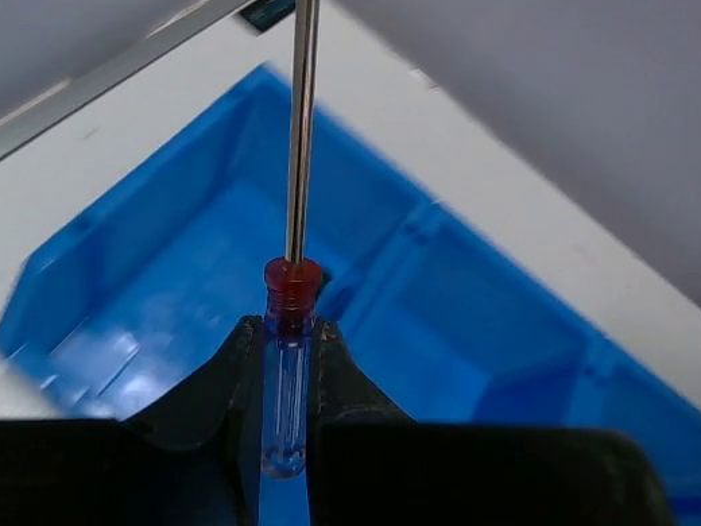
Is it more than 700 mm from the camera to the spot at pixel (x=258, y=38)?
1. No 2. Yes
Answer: 1. No
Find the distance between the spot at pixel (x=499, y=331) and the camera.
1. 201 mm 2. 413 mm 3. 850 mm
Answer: 2. 413 mm
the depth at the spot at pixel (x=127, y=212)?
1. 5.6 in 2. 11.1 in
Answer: 2. 11.1 in
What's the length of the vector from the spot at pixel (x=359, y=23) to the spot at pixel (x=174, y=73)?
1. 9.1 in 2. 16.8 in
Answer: 1. 9.1 in
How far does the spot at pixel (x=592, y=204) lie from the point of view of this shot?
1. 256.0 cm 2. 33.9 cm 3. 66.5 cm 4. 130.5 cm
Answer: 3. 66.5 cm
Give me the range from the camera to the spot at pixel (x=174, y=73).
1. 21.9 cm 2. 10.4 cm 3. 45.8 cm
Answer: 3. 45.8 cm
